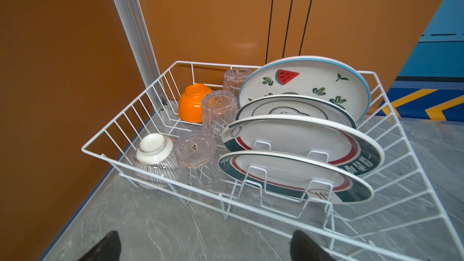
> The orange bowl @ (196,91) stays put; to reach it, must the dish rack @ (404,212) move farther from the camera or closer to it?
farther
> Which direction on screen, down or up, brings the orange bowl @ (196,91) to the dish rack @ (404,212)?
down
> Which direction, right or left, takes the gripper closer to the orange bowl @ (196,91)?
left
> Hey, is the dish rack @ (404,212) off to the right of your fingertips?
Yes.
